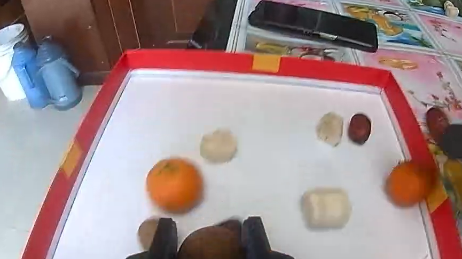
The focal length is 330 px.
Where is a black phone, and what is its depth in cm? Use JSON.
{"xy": [291, 19], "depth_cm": 39.9}
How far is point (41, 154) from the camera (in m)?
1.36
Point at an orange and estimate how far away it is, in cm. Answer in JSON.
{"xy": [175, 183], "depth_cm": 19.3}
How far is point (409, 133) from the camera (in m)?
0.24
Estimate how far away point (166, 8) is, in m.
1.47
